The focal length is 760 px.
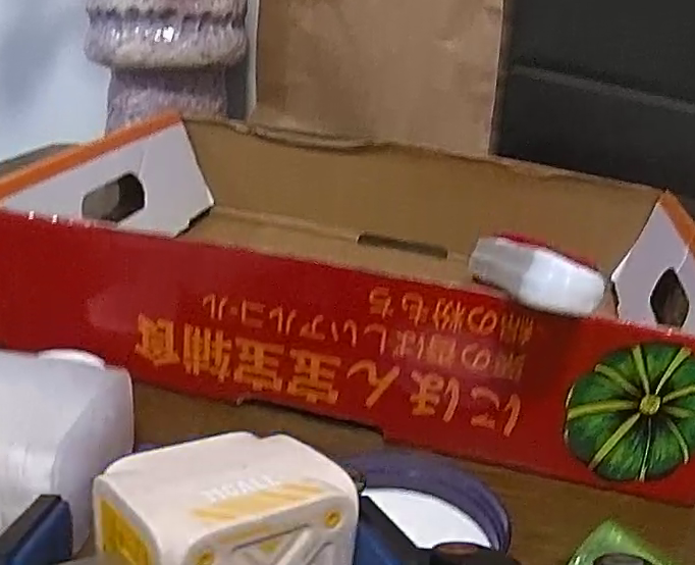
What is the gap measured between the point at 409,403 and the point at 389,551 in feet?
0.56

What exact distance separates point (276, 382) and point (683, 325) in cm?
18.7

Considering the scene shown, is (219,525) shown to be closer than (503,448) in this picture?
Yes

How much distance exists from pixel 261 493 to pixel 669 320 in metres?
0.29

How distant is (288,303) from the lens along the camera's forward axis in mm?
273

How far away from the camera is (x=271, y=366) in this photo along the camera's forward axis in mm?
287

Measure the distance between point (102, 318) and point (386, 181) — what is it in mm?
237

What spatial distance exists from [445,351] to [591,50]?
0.30 m

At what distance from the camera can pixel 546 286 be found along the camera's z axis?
0.726 ft

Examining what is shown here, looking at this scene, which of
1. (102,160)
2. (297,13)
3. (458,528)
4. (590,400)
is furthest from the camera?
(297,13)

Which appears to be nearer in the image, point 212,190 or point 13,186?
point 13,186

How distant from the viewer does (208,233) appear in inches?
18.93

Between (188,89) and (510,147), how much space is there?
25.4 centimetres

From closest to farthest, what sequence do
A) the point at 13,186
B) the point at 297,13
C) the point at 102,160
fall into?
the point at 13,186, the point at 102,160, the point at 297,13

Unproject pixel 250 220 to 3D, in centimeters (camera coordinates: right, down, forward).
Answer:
(-6.5, -4.2, 50.8)

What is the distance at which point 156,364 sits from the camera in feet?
0.98

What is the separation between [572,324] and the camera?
25.1cm

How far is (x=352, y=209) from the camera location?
495mm

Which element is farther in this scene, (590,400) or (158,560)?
(590,400)

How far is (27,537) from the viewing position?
100 millimetres

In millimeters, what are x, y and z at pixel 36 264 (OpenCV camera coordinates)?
(-128, -8, 295)

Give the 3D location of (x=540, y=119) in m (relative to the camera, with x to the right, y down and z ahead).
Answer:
(0.132, -0.109, 0.492)

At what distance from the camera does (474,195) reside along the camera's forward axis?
0.47 m
